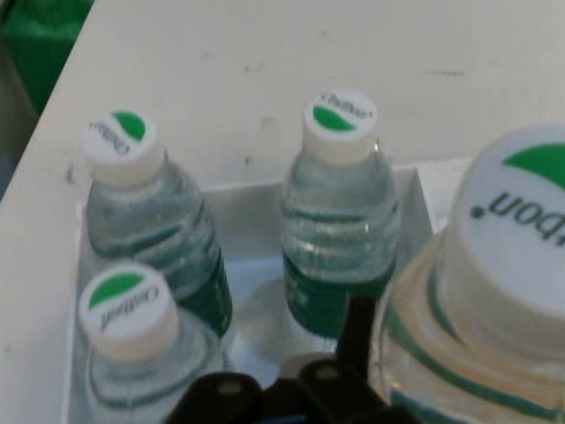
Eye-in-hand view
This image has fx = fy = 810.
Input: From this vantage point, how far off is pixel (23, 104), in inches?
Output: approximately 40.4 in
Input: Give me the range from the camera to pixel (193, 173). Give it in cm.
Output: approximately 58.1 cm
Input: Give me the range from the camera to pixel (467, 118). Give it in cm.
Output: approximately 59.2 cm
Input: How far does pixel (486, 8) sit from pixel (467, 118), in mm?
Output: approximately 126 mm
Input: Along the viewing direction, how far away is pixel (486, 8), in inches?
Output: approximately 26.1 in
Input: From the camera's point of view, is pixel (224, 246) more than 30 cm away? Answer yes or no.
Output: yes
